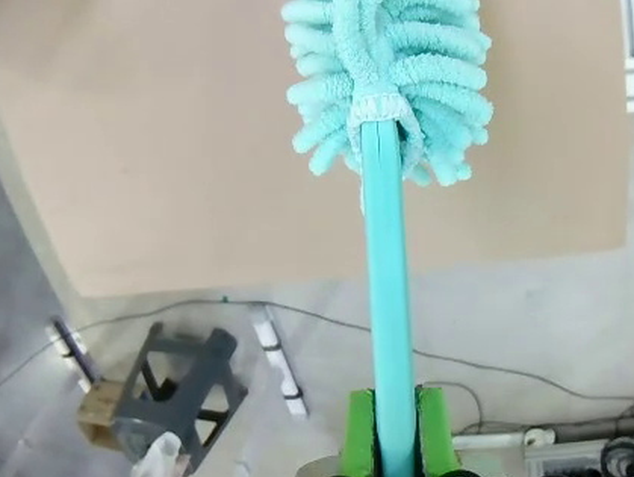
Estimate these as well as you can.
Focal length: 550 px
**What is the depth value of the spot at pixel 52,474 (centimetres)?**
282.4 cm.

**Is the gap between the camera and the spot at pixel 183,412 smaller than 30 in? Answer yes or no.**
No.

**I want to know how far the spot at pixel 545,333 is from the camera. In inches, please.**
59.6 in.

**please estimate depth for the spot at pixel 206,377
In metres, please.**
1.719 m.

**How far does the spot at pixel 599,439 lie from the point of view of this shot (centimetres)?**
167.3 cm.

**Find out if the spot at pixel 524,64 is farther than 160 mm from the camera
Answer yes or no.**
Yes.

